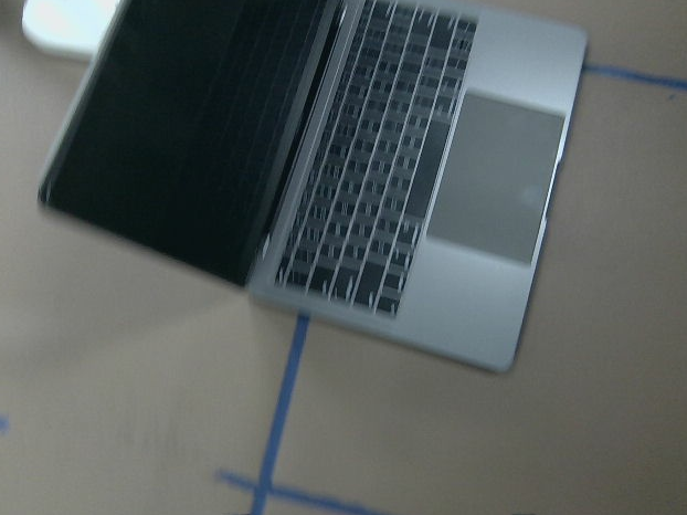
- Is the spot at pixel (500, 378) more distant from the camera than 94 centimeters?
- no
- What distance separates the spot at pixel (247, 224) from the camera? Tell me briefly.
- Roughly 40.3 centimeters.
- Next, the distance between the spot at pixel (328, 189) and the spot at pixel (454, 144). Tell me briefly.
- Around 11.2 centimeters, point to point.
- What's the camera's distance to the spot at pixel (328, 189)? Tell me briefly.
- The spot at pixel (328, 189) sits about 42.5 centimeters away.
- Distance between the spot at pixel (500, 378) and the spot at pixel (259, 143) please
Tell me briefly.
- It's about 26.2 centimeters.
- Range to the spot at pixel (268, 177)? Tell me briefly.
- Maybe 41.3 centimeters.
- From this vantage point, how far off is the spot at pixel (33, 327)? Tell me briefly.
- Depth: 41.6 centimeters.
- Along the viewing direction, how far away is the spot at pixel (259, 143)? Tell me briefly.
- The spot at pixel (259, 143) sits about 40.2 centimeters away.
